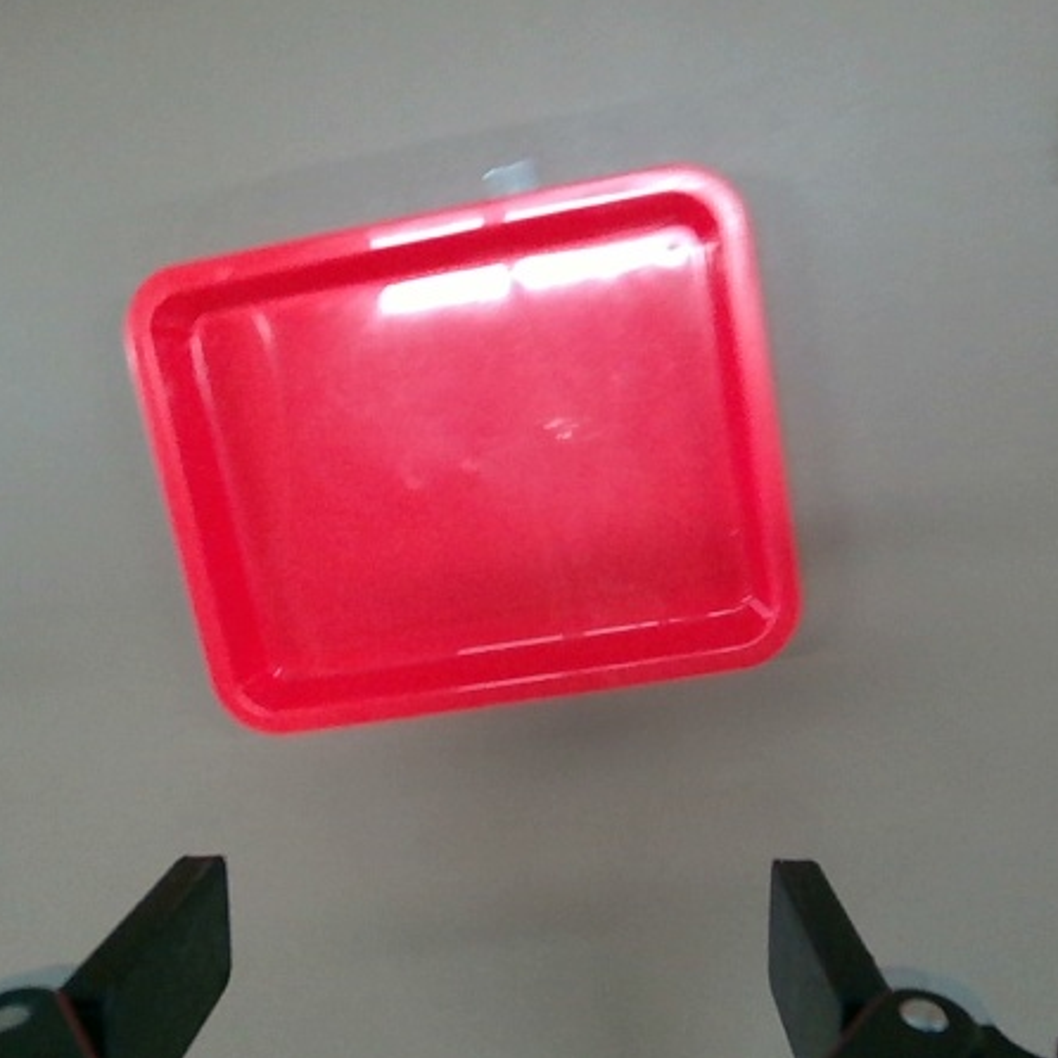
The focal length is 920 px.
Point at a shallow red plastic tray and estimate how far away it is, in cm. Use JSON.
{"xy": [466, 444], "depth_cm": 51.3}
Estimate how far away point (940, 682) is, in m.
0.52
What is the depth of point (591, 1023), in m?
0.58
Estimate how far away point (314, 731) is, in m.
0.55
